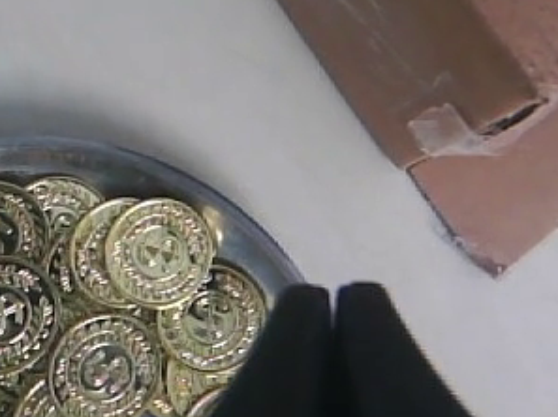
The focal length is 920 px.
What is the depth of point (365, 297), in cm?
11.2
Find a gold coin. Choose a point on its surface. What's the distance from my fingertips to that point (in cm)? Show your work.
Where the fingertips would meet: at (334, 356), depth ≈ 12.0 cm
Gold coin: at (160, 247), depth ≈ 29.3 cm
Forward = object depth - fingertip depth = 29.3 - 12.0 = 17.3 cm
Right of the fingertips ≈ -5.3 cm
Down from the fingertips ≈ 1.4 cm
Straight-line distance = √(forward² + right² + down²) = √(17.3² + (-5.3)² + 1.4²) = 18.1 cm
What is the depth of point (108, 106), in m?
0.311
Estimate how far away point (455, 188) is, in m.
0.339
